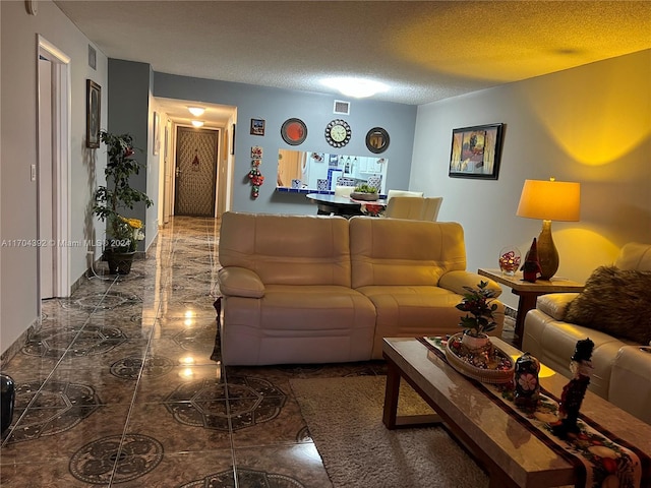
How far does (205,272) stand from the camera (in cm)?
550

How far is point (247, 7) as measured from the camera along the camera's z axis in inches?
132

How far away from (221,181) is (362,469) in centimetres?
930

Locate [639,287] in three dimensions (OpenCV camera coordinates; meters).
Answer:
(1.82, 0.25, 2.79)

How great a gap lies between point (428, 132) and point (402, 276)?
3.96 meters

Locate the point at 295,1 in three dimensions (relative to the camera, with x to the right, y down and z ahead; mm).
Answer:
(-196, -1585, 3145)

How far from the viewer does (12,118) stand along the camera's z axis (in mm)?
2850

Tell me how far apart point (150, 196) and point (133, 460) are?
5238 mm

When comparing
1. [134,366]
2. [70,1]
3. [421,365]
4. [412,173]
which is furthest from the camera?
[412,173]

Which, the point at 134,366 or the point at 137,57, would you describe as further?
the point at 137,57

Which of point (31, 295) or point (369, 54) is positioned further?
point (369, 54)

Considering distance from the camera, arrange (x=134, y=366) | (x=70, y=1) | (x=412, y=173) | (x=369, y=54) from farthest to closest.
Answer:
(x=412, y=173) > (x=369, y=54) > (x=70, y=1) > (x=134, y=366)

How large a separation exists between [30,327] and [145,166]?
3.04 metres

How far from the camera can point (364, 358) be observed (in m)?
3.21

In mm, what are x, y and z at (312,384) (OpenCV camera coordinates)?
(-75, 834, 2850)

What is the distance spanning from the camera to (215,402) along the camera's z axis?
8.45 ft

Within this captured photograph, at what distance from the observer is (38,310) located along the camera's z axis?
3.39m

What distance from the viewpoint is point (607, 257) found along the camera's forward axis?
380cm

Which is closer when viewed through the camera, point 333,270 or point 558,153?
point 333,270

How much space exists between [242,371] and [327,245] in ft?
3.65

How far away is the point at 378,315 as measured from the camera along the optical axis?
3.17 meters

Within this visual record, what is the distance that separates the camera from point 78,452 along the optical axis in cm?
205

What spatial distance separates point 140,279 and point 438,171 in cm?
410
